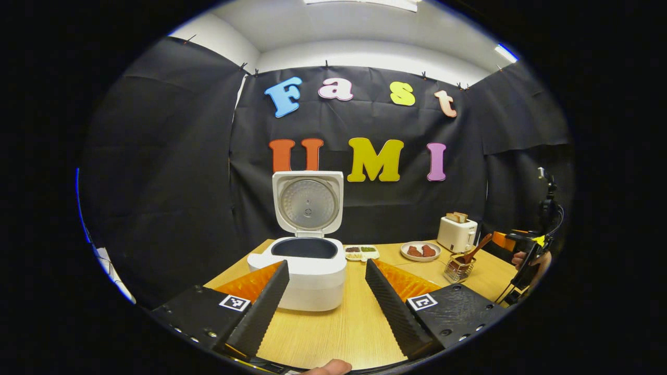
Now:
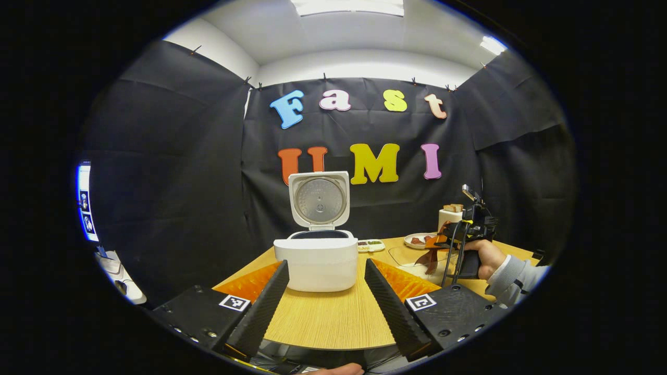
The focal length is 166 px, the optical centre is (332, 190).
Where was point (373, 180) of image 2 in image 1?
[372, 178]
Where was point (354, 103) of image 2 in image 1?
[356, 94]
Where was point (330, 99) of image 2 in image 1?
[330, 88]
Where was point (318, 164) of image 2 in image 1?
[312, 157]
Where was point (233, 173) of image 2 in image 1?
[221, 165]
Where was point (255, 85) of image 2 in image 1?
[251, 71]
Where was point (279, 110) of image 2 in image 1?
[274, 98]
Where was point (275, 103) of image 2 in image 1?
[270, 90]
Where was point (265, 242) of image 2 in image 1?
[253, 242]
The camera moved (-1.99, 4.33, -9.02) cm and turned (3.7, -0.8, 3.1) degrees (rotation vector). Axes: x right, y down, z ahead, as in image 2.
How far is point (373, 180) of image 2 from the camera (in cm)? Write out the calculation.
Same point in image 1: (372, 178)
Lens distortion: small
Corrected for the turn = (372, 178) rotated by (-3.7, 0.8, -3.1) degrees = (374, 187)
Shift in y = 187 - 180 = 7 px, too small to triangulate
Depth by eye ≈ 98.5 cm
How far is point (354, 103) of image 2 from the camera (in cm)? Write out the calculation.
Same point in image 1: (356, 94)
Lens distortion: too large to triangulate
Depth by eye ≈ 98.6 cm
